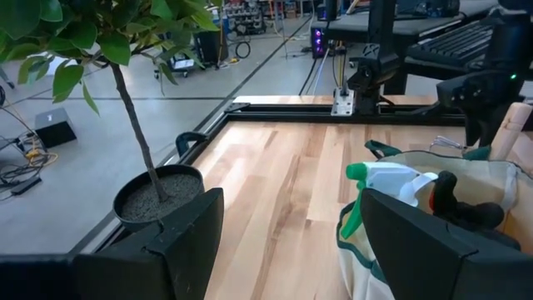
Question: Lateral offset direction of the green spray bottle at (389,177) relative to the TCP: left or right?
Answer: right

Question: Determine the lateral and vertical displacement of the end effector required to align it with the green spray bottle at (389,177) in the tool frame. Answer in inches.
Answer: 3.8 right and 1.8 down

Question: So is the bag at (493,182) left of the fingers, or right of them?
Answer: right

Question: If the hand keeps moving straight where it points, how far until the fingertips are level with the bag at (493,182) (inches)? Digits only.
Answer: 6.1

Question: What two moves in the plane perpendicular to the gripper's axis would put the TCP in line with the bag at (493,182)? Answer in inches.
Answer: 8.7 right and 2.7 down

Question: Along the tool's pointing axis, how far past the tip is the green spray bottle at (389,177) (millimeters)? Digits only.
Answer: 119

